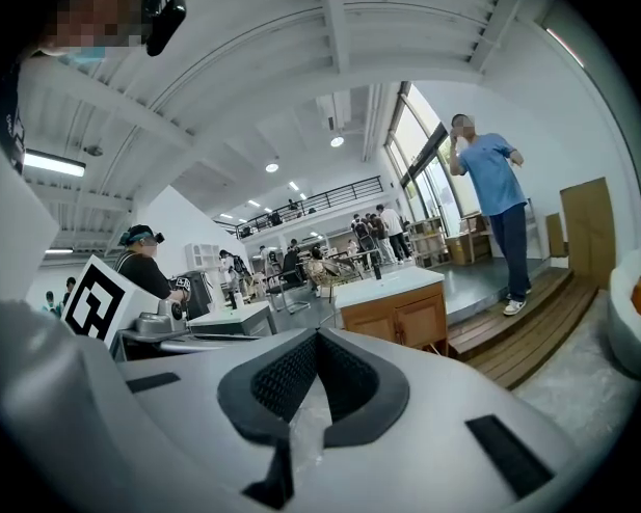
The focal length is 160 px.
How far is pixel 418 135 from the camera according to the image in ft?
9.812

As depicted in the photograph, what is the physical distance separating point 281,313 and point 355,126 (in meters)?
6.375

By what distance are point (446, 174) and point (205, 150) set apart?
14.234 feet

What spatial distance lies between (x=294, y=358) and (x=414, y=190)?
5.670 metres

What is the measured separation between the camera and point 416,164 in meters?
3.565

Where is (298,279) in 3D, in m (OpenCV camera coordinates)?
(-0.357, 0.385, 2.533)

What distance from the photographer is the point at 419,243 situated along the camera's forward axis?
2.516 metres

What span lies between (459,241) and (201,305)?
13.345 feet

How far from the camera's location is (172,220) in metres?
2.704

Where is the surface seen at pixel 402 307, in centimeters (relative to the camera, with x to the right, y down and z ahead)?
(42.6, 26.9, 74.5)

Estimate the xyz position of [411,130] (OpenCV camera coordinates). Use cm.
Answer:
(246.2, -333.0, 311.9)

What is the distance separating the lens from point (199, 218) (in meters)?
3.630

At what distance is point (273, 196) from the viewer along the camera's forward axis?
6553mm

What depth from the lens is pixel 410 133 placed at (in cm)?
323.8

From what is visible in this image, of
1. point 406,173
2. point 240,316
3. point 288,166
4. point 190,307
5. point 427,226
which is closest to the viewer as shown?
point 240,316

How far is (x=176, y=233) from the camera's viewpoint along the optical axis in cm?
275.8

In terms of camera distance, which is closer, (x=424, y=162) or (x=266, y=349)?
(x=266, y=349)

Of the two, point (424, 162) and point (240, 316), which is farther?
point (424, 162)

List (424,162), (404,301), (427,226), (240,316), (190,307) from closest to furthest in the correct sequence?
1. (404,301)
2. (240,316)
3. (190,307)
4. (427,226)
5. (424,162)

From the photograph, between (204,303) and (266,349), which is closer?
(266,349)

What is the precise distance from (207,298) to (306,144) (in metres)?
6.032

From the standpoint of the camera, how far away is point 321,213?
20.725 feet

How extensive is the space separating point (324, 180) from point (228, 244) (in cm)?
460.7
